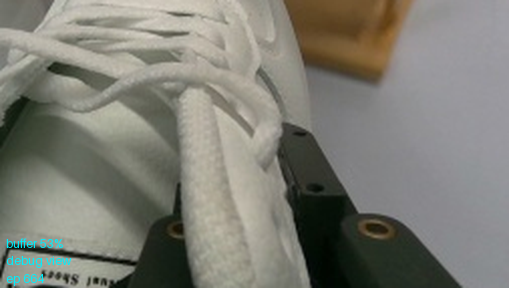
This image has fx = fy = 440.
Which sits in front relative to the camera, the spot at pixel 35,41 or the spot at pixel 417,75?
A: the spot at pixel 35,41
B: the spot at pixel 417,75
A
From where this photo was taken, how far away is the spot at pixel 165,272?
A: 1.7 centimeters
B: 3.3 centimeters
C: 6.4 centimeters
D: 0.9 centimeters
C
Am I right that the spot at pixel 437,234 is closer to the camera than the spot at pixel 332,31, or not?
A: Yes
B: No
A
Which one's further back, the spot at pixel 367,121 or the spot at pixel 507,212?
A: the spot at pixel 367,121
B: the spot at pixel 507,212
A
